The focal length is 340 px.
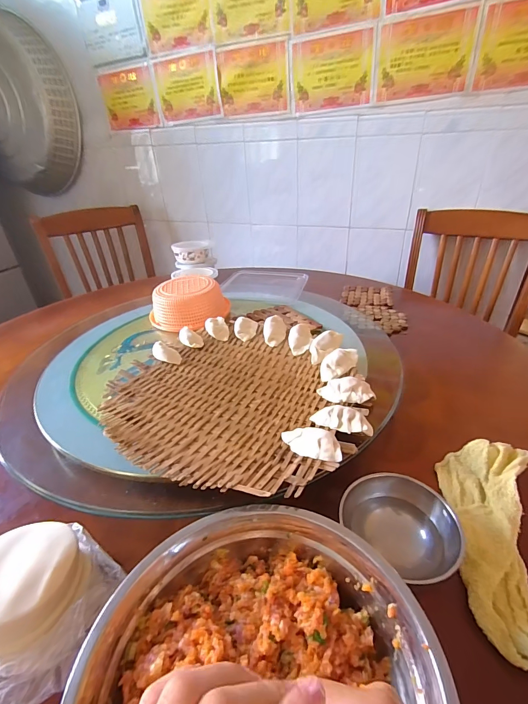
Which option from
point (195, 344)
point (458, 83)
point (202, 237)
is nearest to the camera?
point (195, 344)

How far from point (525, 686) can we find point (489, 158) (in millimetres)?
1290

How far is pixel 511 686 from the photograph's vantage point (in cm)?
25.8

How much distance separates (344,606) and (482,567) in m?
0.142

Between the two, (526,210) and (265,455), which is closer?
(265,455)

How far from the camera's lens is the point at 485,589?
0.294 metres

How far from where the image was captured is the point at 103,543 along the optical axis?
36.5 cm

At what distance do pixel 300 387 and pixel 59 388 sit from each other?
1.266 ft

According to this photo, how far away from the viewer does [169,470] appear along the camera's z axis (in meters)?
0.347

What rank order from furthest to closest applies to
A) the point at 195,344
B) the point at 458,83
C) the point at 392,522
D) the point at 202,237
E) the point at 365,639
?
the point at 202,237 → the point at 458,83 → the point at 195,344 → the point at 392,522 → the point at 365,639

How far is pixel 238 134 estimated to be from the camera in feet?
4.326

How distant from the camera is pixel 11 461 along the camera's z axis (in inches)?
16.31

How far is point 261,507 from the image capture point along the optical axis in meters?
0.337

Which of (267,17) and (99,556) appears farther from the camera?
(267,17)

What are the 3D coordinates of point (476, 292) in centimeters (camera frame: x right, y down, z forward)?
(74.4, -20.3, 118.1)

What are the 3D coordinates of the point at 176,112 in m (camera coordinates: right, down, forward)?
(-0.335, -0.914, 1.367)

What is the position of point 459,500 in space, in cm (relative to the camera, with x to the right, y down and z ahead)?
(23.0, 17.5, 38.4)

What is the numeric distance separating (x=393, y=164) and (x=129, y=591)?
134.9 centimetres

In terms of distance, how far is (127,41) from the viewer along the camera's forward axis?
1323 mm

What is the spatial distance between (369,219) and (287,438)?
1138mm

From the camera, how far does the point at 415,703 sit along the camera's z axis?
0.217m

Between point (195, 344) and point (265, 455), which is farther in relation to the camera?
point (195, 344)

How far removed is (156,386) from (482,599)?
18.07 inches
